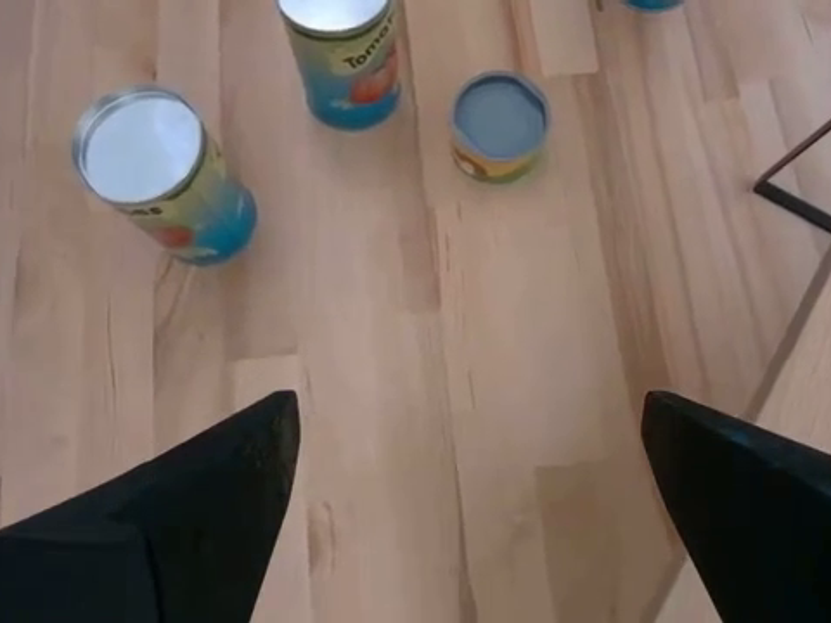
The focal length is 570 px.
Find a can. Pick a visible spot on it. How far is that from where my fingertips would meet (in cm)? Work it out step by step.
Where the fingertips would meet: pixel (483, 412), depth: about 10.9 cm
Can: pixel (148, 158), depth: about 28.7 cm
Forward = object depth - fingertip depth = 28.7 - 10.9 = 17.8 cm
Right of the fingertips: about -15.4 cm
Down from the fingertips: about -10.0 cm
Distance = sqrt(forward^2 + right^2 + down^2) = sqrt(17.8^2 + (-15.4)^2 + (-10.0)^2) = 25.6 cm
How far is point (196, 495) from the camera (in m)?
0.068
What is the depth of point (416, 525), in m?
0.335
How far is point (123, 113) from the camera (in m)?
0.294
